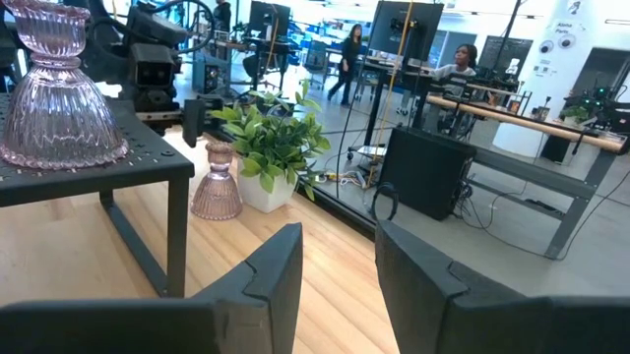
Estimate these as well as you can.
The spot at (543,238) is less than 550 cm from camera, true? yes
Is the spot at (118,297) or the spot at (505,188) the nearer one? Pretty sure it's the spot at (118,297).
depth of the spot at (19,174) About 16.5 cm.
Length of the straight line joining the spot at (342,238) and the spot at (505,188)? Estimated: 284.0 cm.
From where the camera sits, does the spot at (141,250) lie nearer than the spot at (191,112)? yes
